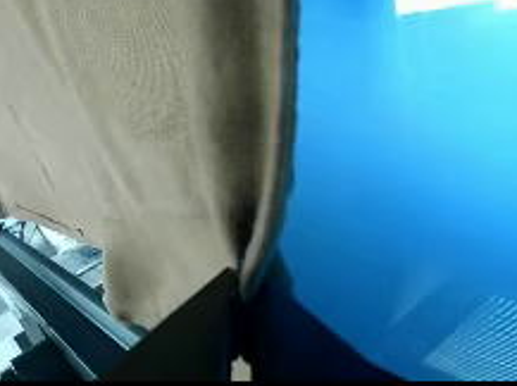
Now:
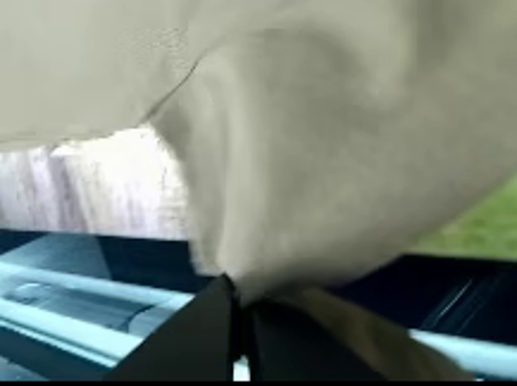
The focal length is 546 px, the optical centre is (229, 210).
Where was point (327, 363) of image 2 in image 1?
on the gripper
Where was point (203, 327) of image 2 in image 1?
on the gripper
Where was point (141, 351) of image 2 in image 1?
on the gripper
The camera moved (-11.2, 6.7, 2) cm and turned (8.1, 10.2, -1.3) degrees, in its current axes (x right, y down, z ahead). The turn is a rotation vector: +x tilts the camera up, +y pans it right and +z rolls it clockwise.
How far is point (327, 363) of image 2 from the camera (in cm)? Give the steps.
Same point in image 1: it moves with the camera, so can't triangulate
Depth ≈ 10.5 cm
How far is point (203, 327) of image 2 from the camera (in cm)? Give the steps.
Same point in image 1: it moves with the camera, so can't triangulate
Depth ≈ 12.0 cm
